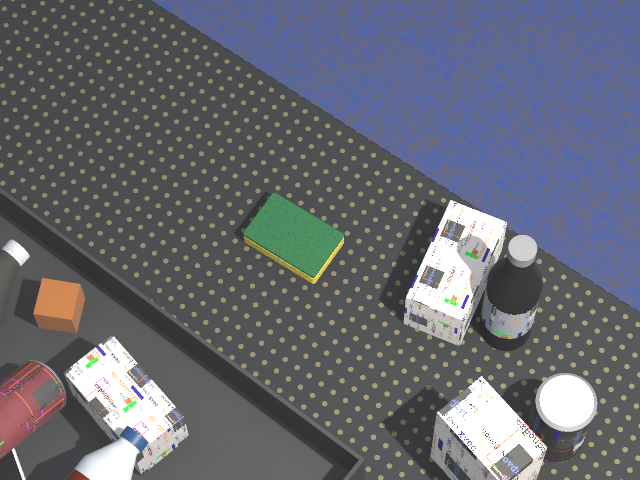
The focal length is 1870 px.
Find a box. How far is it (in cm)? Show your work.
Location: (126, 401)
Endpoints: (85, 355), (168, 452)
Apparent span = √((168 - 85)² + (452 - 355)²) = 128 px
Real span ≈ 14.3 cm
Depth = focal length · real span / apparent span = 1870 · 14.3 / 128 = 208.9 cm
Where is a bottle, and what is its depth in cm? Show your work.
Location: (511, 296)
Endpoints: (486, 286), (538, 299)
Apparent span = √((538 - 486)² + (299 - 286)²) = 54 px
Real span ≈ 5.7 cm
Depth = focal length · real span / apparent span = 1870 · 5.7 / 54 = 197.4 cm
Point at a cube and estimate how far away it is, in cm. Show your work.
Location: (59, 305)
Endpoints: (55, 329), (63, 281)
Apparent span = √((63 - 55)² + (329 - 281)²) = 49 px
Real span ≈ 5.6 cm
Depth = focal length · real span / apparent span = 1870 · 5.6 / 49 = 213.7 cm
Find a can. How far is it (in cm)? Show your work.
Location: (563, 415)
Endpoints: (532, 408), (589, 427)
Apparent span = √((589 - 532)² + (427 - 408)²) = 60 px
Real span ≈ 6.3 cm
Depth = focal length · real span / apparent span = 1870 · 6.3 / 60 = 196.3 cm
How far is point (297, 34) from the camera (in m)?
3.399
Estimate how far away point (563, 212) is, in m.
3.251
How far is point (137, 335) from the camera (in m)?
2.155
